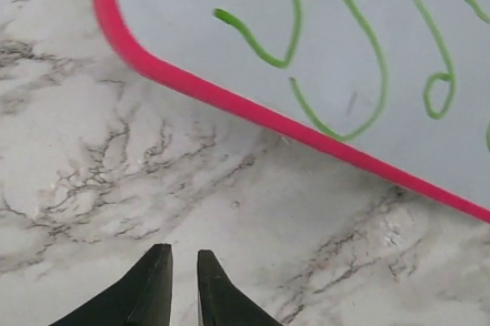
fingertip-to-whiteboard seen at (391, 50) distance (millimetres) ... 111
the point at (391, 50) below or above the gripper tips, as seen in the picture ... above
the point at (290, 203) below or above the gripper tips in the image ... above
